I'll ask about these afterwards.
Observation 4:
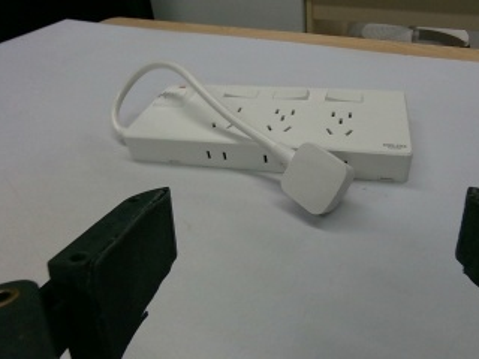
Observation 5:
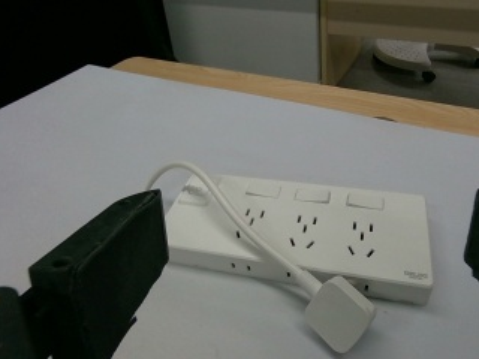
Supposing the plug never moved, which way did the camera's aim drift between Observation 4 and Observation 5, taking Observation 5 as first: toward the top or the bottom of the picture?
the bottom

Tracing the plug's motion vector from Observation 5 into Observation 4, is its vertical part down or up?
up

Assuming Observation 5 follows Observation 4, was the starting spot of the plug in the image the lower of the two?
no

